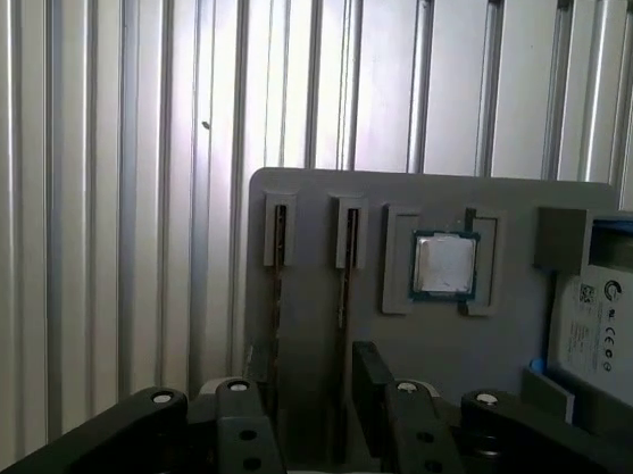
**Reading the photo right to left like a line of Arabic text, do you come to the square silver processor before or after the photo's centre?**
before

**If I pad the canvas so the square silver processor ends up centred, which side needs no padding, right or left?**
left

